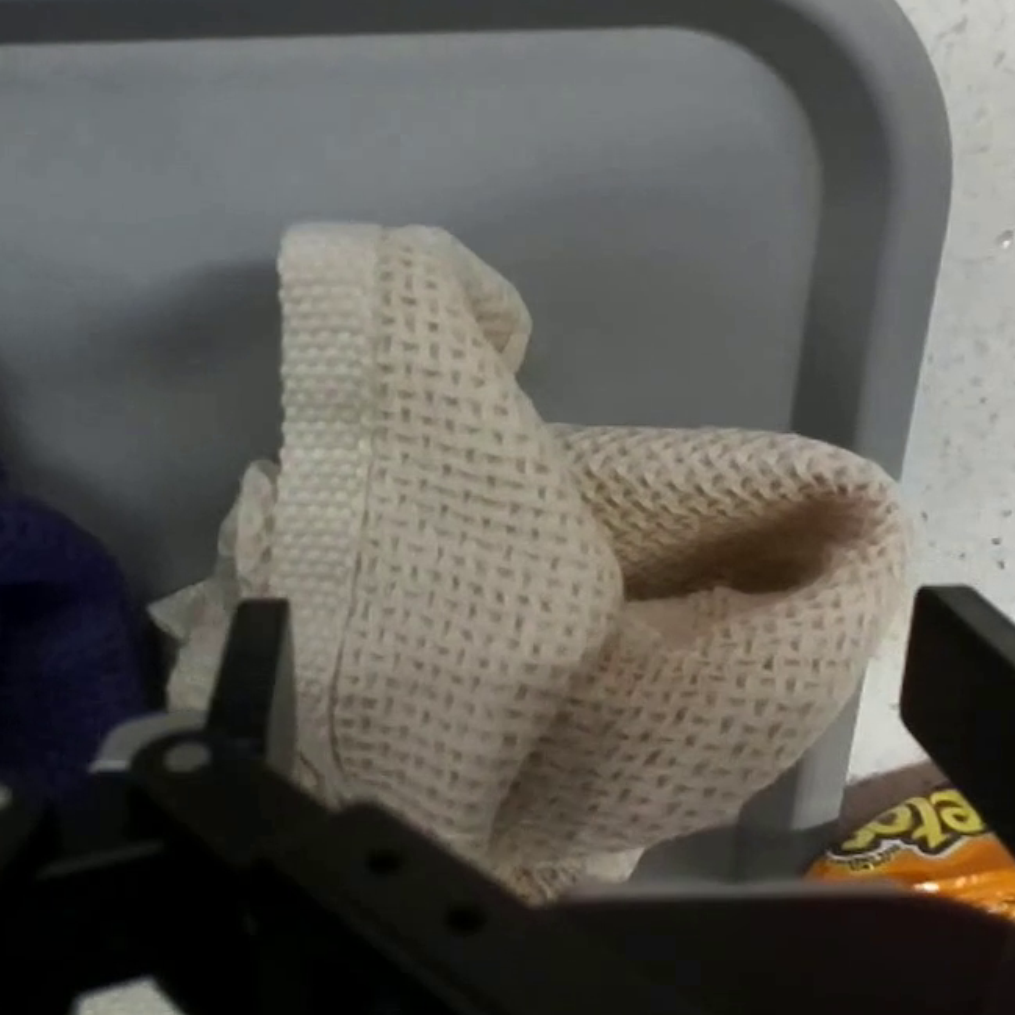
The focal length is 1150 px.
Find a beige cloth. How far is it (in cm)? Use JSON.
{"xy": [595, 598], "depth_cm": 19.3}
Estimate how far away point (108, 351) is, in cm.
25.1
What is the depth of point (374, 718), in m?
0.192
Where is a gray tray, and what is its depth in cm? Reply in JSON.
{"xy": [657, 125], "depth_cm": 23.1}
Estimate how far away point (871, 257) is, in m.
0.238
